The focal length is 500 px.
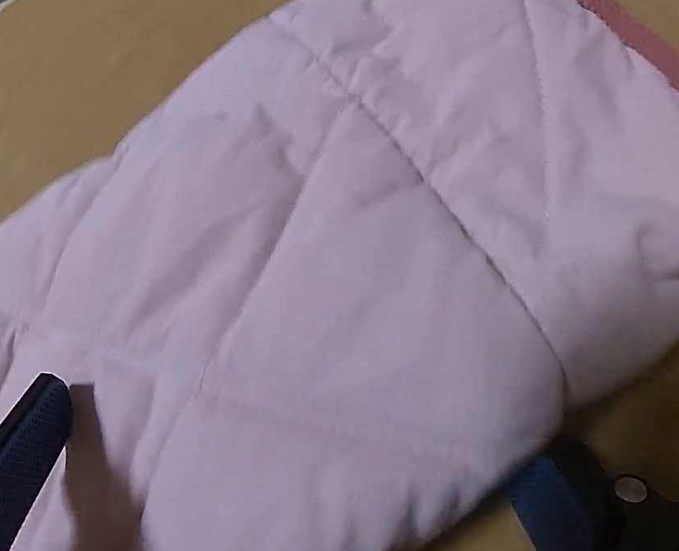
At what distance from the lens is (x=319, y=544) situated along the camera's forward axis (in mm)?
76

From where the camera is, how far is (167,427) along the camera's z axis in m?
0.092

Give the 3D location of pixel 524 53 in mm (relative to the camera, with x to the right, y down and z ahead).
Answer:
(44, -50, 102)

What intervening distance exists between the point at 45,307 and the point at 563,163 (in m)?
0.136

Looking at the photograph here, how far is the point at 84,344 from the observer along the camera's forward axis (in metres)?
0.110

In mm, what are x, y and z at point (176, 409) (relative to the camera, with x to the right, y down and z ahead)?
(-32, 27, 93)

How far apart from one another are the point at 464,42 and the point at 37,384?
127mm

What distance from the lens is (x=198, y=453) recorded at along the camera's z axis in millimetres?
88

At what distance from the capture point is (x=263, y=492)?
0.267 feet

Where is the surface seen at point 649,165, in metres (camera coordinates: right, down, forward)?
(0.064, -0.021, 0.086)

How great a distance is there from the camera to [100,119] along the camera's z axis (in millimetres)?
194

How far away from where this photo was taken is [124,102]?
190mm

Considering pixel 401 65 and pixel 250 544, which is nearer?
pixel 250 544

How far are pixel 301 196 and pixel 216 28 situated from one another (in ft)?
0.411

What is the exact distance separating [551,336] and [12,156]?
0.880ft

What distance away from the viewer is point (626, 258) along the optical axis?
83 millimetres

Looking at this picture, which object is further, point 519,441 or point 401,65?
point 401,65

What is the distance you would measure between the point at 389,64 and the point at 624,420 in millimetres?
97

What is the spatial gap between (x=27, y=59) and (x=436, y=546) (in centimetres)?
38.0

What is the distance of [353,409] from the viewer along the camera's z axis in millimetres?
83

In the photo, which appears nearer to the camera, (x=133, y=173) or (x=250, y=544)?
(x=250, y=544)
